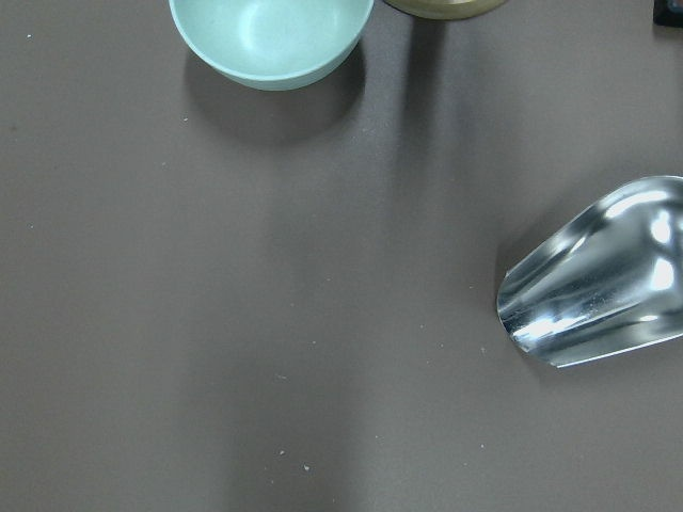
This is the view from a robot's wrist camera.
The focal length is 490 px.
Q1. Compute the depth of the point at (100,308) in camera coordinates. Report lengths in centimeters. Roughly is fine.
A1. Depth: 36 centimeters.

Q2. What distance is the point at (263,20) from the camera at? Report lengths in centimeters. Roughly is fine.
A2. 39 centimeters, roughly.

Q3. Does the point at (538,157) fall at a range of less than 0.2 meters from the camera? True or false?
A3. false

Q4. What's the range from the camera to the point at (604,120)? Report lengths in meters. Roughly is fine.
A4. 0.37 meters or so.

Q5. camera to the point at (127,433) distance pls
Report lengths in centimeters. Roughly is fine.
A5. Around 35 centimeters.

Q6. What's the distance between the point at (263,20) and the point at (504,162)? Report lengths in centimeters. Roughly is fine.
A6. My estimate is 22 centimeters.

